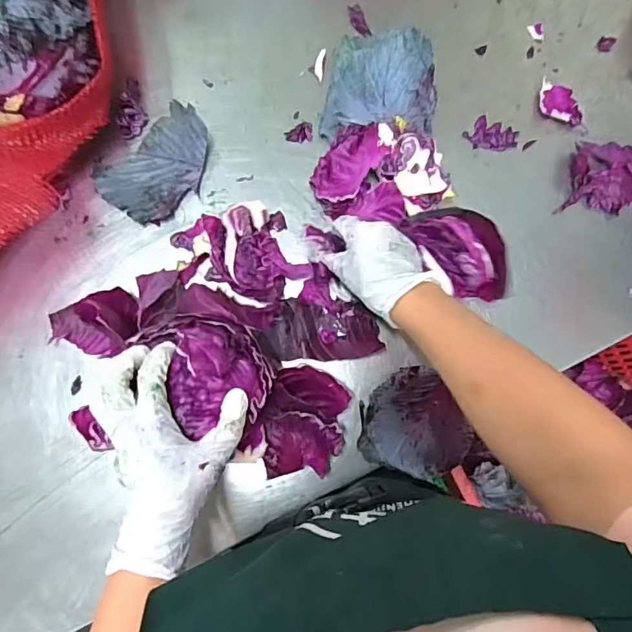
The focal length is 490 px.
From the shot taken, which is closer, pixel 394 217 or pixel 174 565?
pixel 174 565

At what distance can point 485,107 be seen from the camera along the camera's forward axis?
0.584 meters

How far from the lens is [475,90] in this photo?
1.921ft

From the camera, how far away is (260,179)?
0.571 m

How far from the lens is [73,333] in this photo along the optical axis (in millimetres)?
532

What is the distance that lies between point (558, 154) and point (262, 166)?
34.6 cm

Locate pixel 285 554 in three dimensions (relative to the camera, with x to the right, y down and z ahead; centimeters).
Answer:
(-1.8, 14.2, 29.2)

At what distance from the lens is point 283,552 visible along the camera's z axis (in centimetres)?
29.5

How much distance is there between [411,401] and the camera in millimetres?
538

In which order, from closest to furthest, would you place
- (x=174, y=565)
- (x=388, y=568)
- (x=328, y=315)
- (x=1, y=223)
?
(x=388, y=568) → (x=174, y=565) → (x=1, y=223) → (x=328, y=315)

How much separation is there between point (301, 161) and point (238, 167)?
74 millimetres

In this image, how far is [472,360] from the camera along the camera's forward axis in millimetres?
394

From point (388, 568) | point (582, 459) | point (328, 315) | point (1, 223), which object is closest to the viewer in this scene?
point (388, 568)

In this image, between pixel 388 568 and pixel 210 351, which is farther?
pixel 210 351

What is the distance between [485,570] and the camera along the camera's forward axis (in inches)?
9.17

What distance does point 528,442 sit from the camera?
1.155 ft

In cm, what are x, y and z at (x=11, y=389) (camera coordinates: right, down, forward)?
(-32.9, 7.9, 53.0)

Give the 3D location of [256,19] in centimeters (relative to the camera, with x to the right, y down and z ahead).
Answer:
(-7.2, -35.8, 59.1)

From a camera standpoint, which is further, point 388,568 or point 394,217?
point 394,217

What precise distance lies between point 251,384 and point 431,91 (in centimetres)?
39.4

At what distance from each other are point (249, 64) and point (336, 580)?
1.828 feet

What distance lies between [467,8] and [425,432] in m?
0.511

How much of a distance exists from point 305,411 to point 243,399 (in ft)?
0.275
